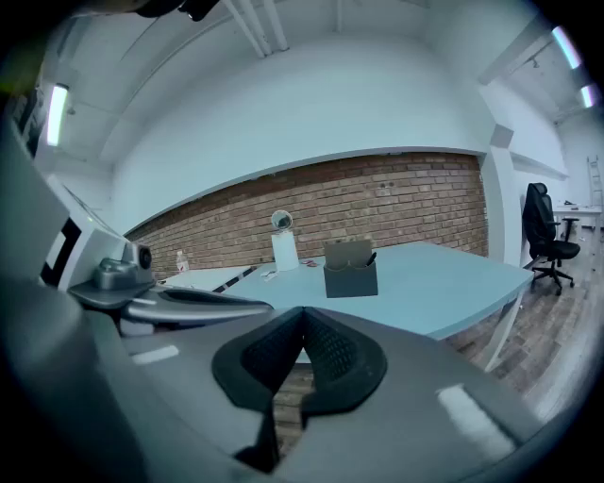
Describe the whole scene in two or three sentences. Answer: A wide fisheye view shows a bright room with white upper walls, a band of exposed brick and a pale table holding a few small items, including a dark grey box-like organizer and a round mirror-like object on a white stand. A dark gripper is in the foreground, with other grey equipment on the left. A black office chair stands on the wood-look floor at the right.
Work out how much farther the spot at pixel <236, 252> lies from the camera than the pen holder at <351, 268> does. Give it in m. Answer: Roughly 0.693 m.
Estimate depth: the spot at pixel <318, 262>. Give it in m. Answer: That's 0.827 m.
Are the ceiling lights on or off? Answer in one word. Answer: On
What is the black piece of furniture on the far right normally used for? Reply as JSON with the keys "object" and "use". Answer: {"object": "office chair", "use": "sitting at a desk"}
